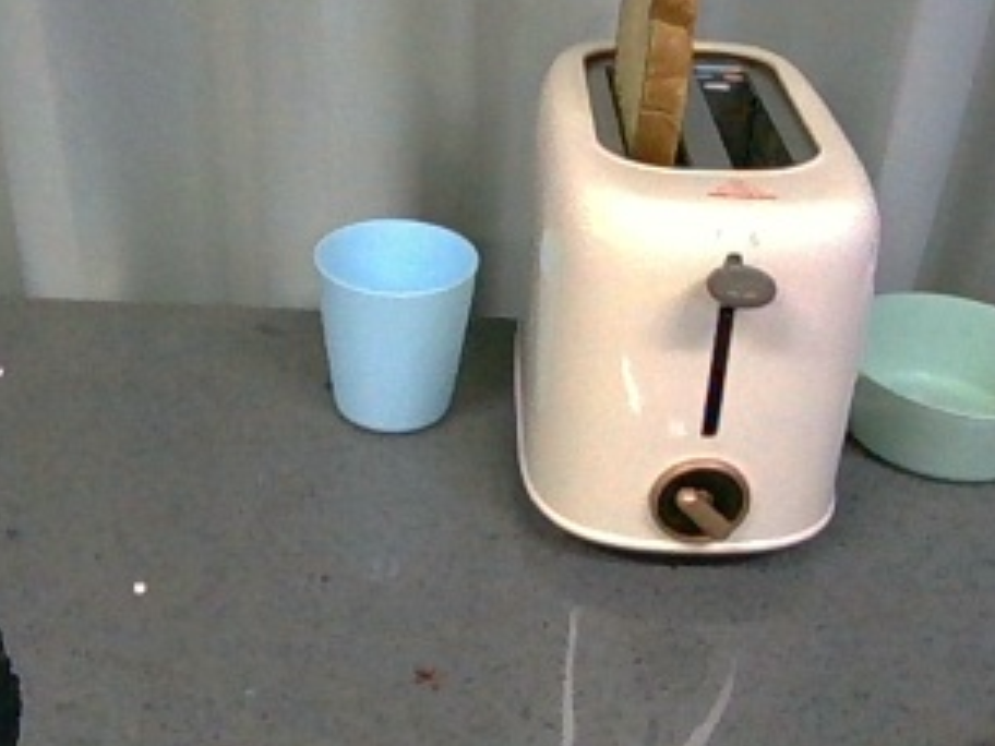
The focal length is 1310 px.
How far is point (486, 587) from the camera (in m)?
0.55
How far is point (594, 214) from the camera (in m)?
0.49
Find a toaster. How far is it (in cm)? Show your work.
Position in the image: (702, 286)
Opposite edges: (533, 284), (865, 313)
Span in the image = sqrt((865 - 533)^2 + (313 - 284)^2) = 333 px
Actual span ≈ 13.0 cm
Depth = focal length * actual span / span in the image = 1310 * 13.0 / 333 = 51.1 cm
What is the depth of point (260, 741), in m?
0.47
